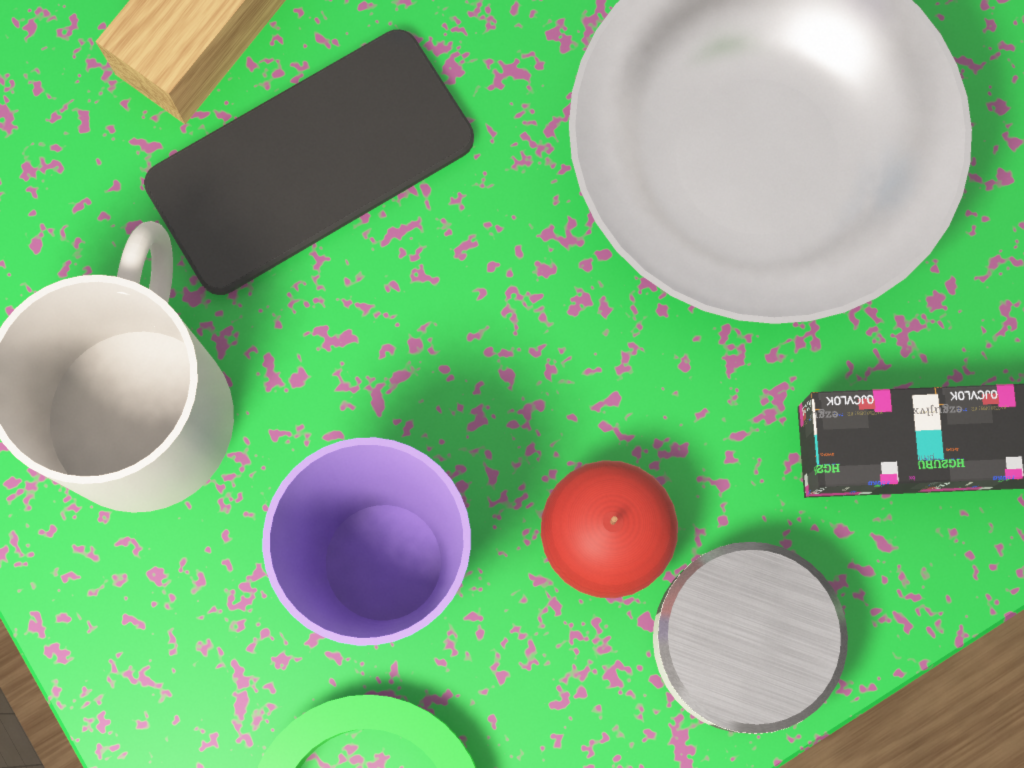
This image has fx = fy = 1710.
Query: If you stretched a string from the bowl seen at <770, 148> straight to the cup seen at <366, 541>, how long would it be, in cm? Tell me briefly.
Result: 27.4 cm or so.
Query: Checking: how far is the bowl seen at <770, 148> from my camera right now, in cm? Tell me briefly.
Result: 83.6 cm from the camera.
Query: What's the depth to the mug seen at <114, 386>, in cm? Answer in a sentence.
Result: I'd say 81.1 cm.
Query: Is the point at <291, 759> nearer than 200 cm to the camera or not? Reply YES or NO.
Result: YES
Query: Report the depth value at the phone seen at <308, 161>. I need it in cm. Tell me briefly.
Result: Depth: 82.9 cm.
